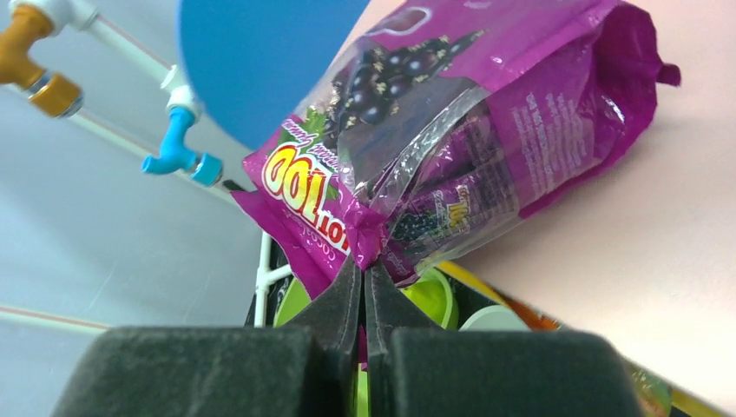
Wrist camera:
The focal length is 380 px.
quick q: the spot at pixel (214, 73) farther from cam than the spot at pixel (705, 334)? Answer: Yes.
What's the distance from my viewpoint to the spot at pixel (710, 373)? Answer in cm. Answer: Roughly 12.0 cm.
The spot at pixel (485, 73) — depth? Answer in cm. Answer: Roughly 12.1 cm.
How far into the scene is the spot at pixel (434, 94), counting from the camera? Answer in cm. Answer: Roughly 12.9 cm.
